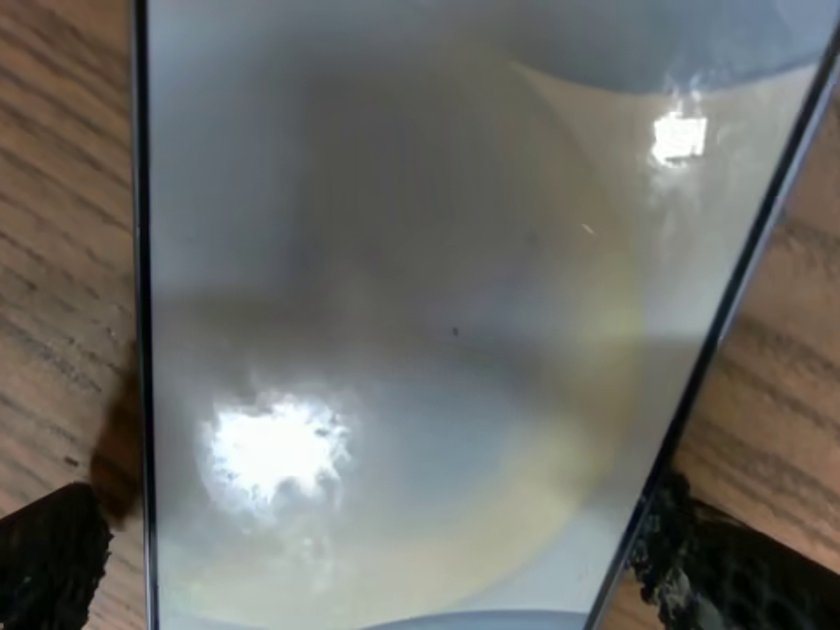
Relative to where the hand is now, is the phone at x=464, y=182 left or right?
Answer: Right.
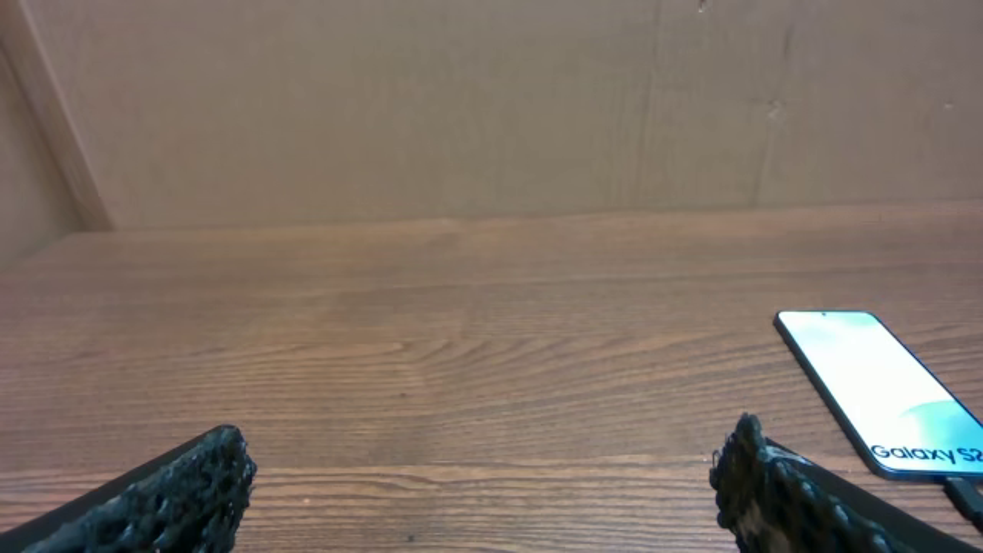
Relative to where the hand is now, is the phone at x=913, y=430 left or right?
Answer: Right.
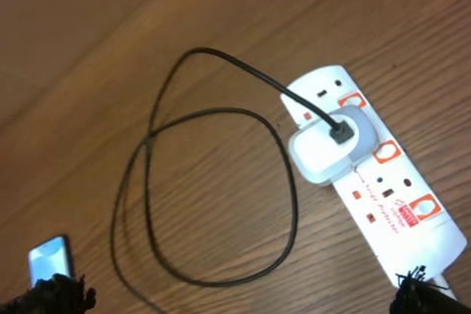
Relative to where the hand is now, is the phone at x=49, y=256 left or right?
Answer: Left.
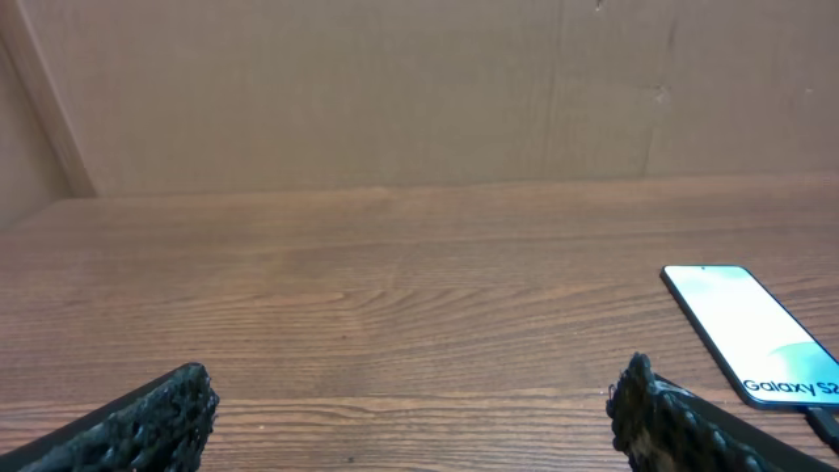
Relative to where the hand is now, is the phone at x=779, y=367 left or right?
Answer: Right.
